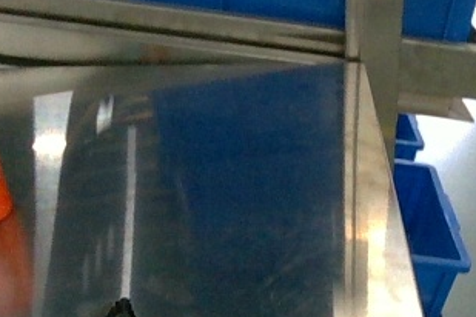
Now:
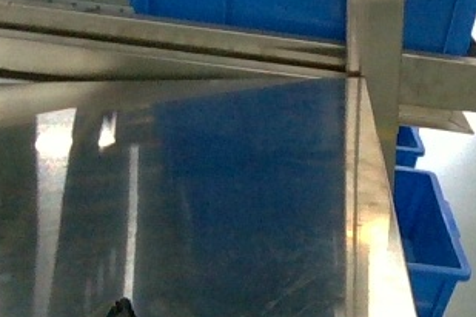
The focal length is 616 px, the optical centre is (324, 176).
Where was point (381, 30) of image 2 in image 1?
[380, 14]
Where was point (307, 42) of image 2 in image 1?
[305, 28]
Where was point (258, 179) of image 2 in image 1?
[255, 160]
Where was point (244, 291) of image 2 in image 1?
[241, 268]
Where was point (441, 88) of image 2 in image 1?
[441, 75]
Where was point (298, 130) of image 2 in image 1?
[296, 113]
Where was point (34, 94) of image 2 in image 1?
[29, 79]
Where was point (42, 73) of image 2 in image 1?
[37, 58]
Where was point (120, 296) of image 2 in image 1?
[114, 273]
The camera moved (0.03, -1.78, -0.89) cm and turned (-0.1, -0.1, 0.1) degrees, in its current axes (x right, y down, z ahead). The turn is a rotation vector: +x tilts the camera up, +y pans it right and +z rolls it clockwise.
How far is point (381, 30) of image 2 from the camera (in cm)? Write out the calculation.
Match in image 1: (380, 14)
Lens distortion: small
With the camera's turn undone = (380, 14) rotated by (0.1, 0.1, -0.1) degrees = (381, 13)
Disparity in y = 13 − 30 = -17 px
Pixels from centre = 13 − 176 = -163 px
Depth = (focal length × move down − pixels from centre × move ahead) ÷ disparity = (616 × (-1.78) − (-163) × (-0.89)) ÷ (-17) = (-1096.48 − 145.07) ÷ (-17) = -1241.55 ÷ (-17) = 73.0 cm
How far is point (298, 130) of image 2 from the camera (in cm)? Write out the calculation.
Match in image 1: (296, 113)
Lens distortion: small
With the camera's turn undone = (296, 113) rotated by (0.1, 0.1, -0.1) degrees = (297, 112)
Disparity in y = 112 − 130 = -18 px
Pixels from centre = 112 − 176 = -64 px
Depth = (focal length × move down − pixels from centre × move ahead) ÷ disparity = (616 × (-1.78) − (-64) × (-0.89)) ÷ (-18) = (-1096.48 − 56.96) ÷ (-18) = -1153.44 ÷ (-18) = 64.1 cm
